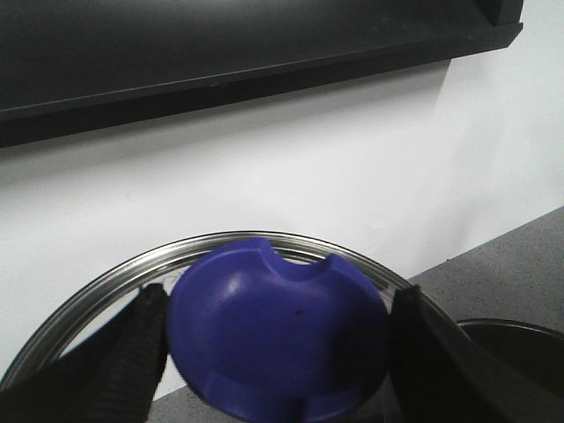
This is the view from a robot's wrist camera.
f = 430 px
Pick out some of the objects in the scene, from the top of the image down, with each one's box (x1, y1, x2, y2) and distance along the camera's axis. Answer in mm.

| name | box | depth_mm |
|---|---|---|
| black shelf | [0, 0, 523, 146] | 264 |
| silver metal ring | [0, 231, 411, 390] | 166 |
| black round bowl | [458, 319, 564, 397] | 376 |

